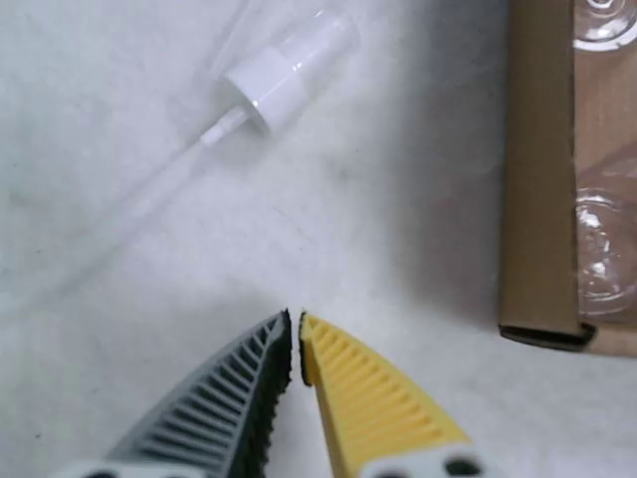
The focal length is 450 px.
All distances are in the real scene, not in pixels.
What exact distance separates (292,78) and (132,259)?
0.273ft

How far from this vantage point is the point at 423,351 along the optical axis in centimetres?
14.2

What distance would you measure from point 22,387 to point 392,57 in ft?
0.548

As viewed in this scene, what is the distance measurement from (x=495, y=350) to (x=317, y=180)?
0.079m

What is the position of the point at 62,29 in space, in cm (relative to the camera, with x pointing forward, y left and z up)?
(16.8, 9.6, 7.9)

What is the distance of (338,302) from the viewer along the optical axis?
14.6 cm

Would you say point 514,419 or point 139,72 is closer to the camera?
point 514,419

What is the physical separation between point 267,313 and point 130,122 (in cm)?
8.3

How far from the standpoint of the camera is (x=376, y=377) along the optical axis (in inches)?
3.88

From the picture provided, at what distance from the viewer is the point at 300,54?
0.160m

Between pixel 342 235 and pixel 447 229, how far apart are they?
0.034 m

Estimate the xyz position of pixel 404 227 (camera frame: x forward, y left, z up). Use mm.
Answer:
(149, -28, 4)

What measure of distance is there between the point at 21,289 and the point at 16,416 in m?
0.042

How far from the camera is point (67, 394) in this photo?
0.480 ft

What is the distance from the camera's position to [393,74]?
157 millimetres

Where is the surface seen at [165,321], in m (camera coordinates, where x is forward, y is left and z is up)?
(0.149, 0.051, -0.027)

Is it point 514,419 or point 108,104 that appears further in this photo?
point 108,104

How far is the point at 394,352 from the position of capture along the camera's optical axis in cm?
14.2

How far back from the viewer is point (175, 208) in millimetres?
154

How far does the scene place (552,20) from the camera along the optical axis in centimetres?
11.8
